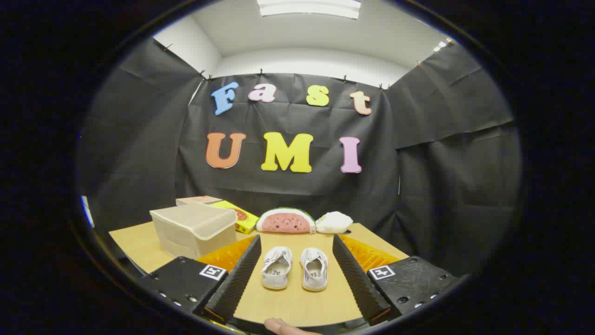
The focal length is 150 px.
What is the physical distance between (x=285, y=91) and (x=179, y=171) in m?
1.169

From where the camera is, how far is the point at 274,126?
106.0cm

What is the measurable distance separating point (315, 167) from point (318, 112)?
491 mm

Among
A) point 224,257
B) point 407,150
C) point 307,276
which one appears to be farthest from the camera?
point 407,150

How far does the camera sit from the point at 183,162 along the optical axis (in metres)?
0.958

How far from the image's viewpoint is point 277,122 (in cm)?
106.2

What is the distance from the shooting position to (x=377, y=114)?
1050 mm

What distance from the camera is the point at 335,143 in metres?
1.063

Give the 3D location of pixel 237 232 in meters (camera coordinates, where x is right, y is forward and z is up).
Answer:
(-0.311, 0.620, -0.345)

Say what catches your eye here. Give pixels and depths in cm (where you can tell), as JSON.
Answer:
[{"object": "closed beige lidded storage box", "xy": [194, 229], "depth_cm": 26.1}, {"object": "pink watermelon-slice plush", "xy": [286, 221], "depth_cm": 68.7}, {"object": "flat yellow carton", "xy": [239, 217]}]

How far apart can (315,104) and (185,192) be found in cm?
133.5

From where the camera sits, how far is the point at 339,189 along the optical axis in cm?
104.6

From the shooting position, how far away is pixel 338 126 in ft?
3.520

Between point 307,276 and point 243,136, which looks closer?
point 307,276

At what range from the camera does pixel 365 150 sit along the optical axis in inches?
41.14

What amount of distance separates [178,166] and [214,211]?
2.979 feet

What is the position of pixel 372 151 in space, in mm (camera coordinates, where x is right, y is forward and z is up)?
(540, 1058, 166)

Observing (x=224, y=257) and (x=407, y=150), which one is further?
(x=407, y=150)
